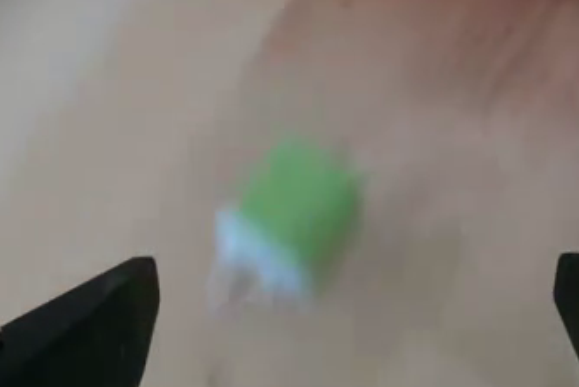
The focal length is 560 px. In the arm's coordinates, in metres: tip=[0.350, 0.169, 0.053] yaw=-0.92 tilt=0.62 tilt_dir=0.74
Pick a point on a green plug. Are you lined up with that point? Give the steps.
Green plug: at (295, 212)
Spot straight below the gripper: (349, 295)
Offset right in the image ~ -0.017 m
Offset up in the image ~ 0.024 m
Image right, in the arm's axes = (cos(yaw), sin(yaw)) = (cos(-0.92), sin(-0.92)) = (0.606, -0.796)
Image up, in the arm's axes = (-sin(yaw), cos(yaw)) = (0.796, 0.606)
Move = offset right * image right + offset up * image up = -0.017 * (0.606, -0.796) + 0.024 * (0.796, 0.606) = (0.009, 0.028) m
Goal = tip + move = (0.350, 0.169) + (0.009, 0.028) = (0.359, 0.197) m
Distance to move = sqrt(0.009**2 + 0.028**2) = 0.029 m
Lined up (within 0.02 m)? 0.029 >= 0.02, so no
